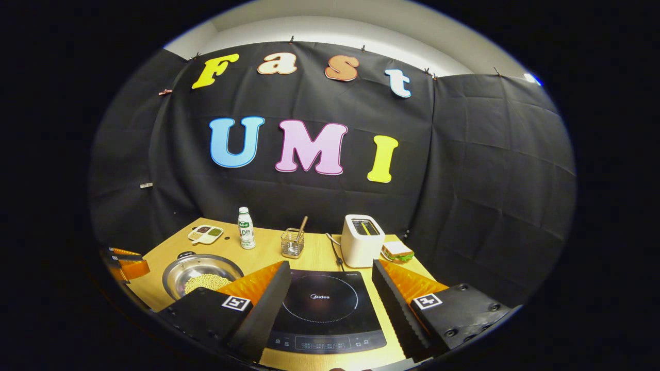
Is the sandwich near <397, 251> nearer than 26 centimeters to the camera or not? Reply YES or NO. NO.
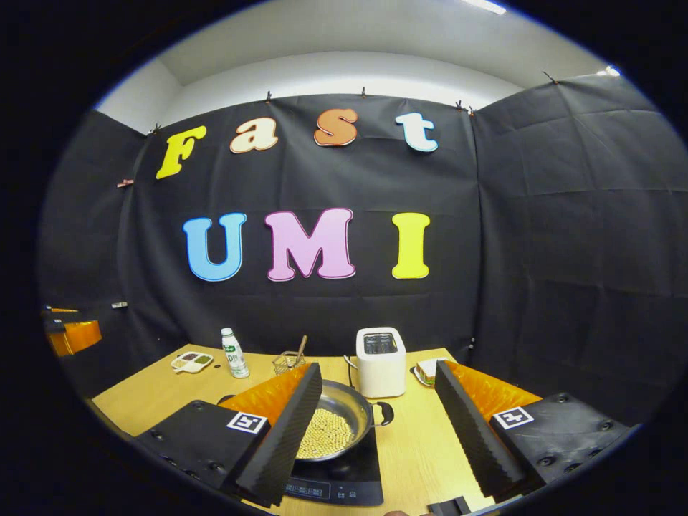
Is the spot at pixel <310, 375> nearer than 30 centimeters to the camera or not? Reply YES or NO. YES.
